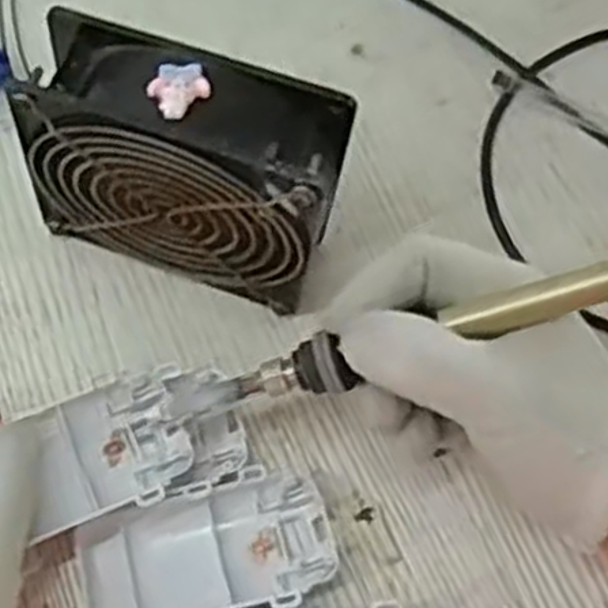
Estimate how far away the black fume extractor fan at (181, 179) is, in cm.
39.8
